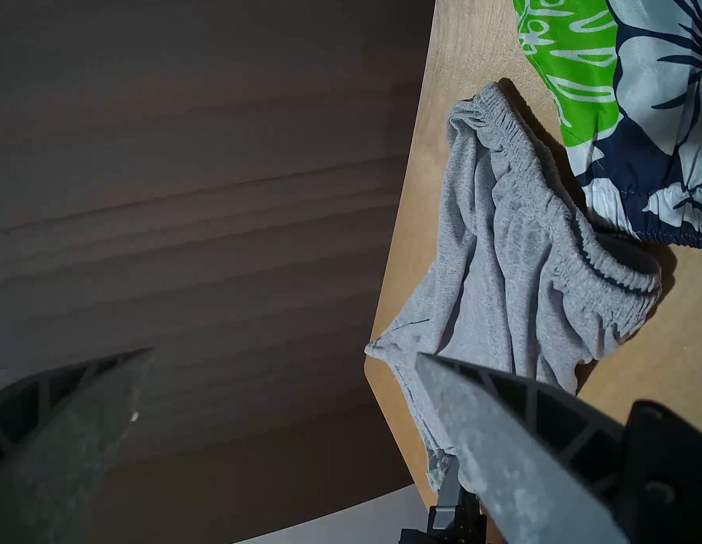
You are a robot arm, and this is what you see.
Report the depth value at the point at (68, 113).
65.1 cm

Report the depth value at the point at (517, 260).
24.0 cm

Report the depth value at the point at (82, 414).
6.9 cm

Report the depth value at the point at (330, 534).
128.5 cm

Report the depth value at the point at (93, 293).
99.0 cm

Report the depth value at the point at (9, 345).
99.2 cm

